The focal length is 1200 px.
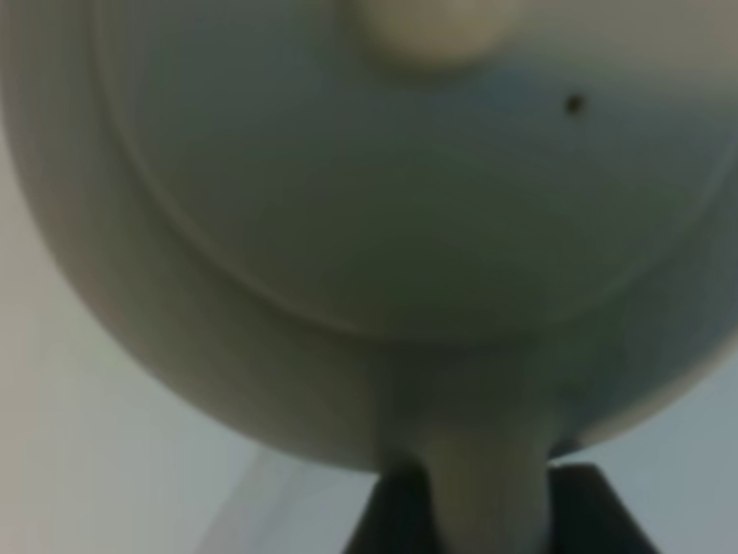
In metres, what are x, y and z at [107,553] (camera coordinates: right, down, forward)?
(-0.097, 0.102, 0.461)

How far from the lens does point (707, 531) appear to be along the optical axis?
48.9 cm

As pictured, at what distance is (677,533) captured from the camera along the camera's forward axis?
49.1 cm

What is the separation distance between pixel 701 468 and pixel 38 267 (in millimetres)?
288

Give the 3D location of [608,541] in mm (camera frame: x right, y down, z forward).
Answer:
(19, 21, 98)

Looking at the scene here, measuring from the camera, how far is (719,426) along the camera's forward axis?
1.527ft

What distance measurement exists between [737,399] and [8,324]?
280 mm

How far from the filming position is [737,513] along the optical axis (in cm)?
48.3

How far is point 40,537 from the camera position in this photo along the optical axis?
403mm

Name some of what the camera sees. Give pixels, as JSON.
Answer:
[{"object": "brown teapot", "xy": [433, 81]}]

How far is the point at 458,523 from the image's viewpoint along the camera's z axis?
0.340ft

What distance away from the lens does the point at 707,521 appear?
48.7 centimetres

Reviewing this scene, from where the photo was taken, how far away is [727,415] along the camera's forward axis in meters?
0.463
